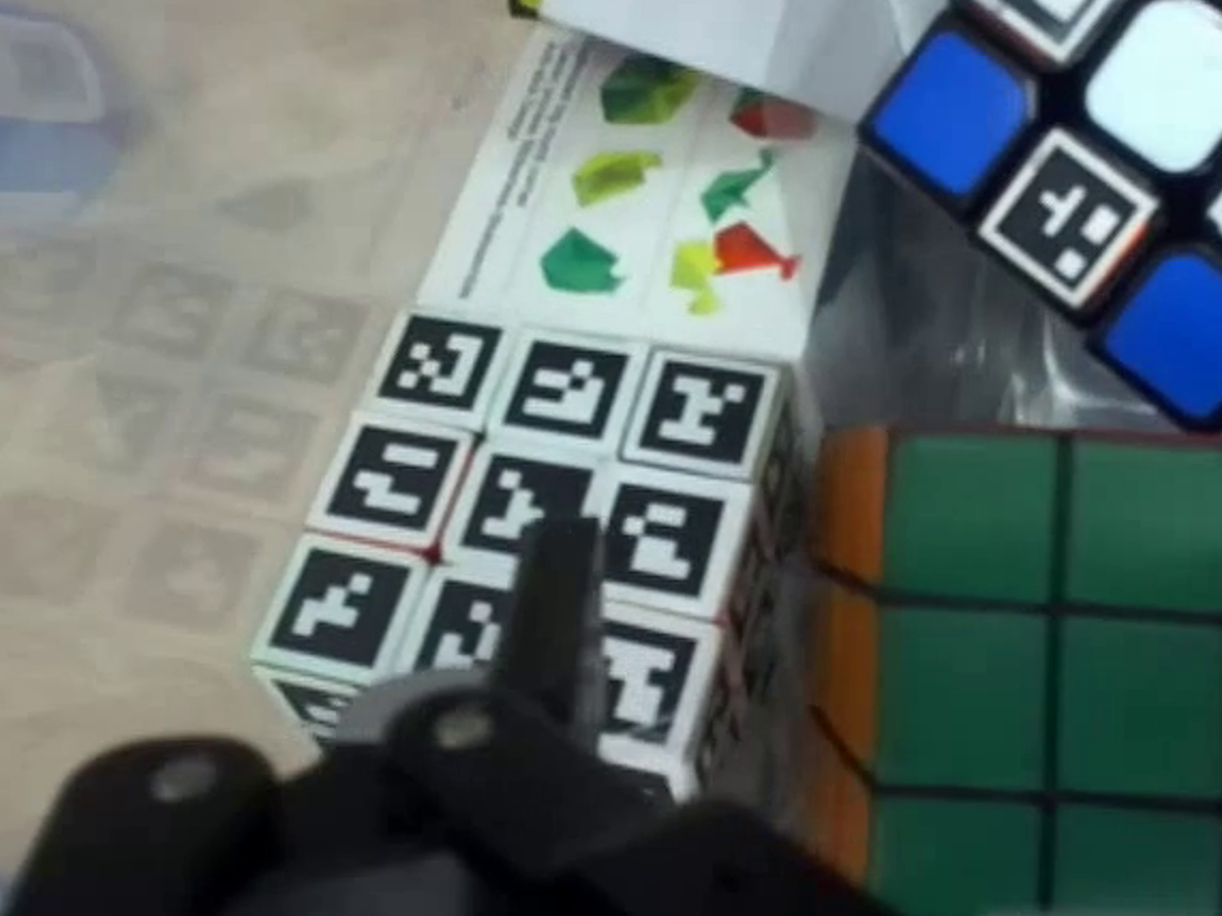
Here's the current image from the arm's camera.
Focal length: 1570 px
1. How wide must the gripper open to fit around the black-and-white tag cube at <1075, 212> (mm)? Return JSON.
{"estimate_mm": 16}
